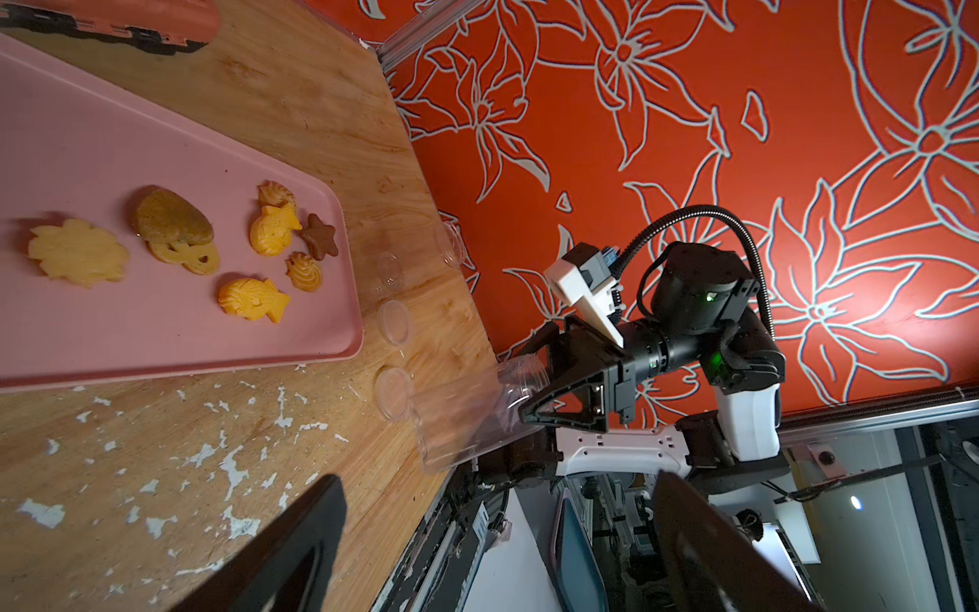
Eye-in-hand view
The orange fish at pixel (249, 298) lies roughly 12.4 inches from the fingertips.
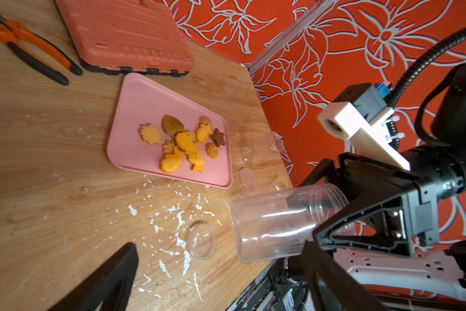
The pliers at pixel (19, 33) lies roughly 16.9 inches from the fingertips.
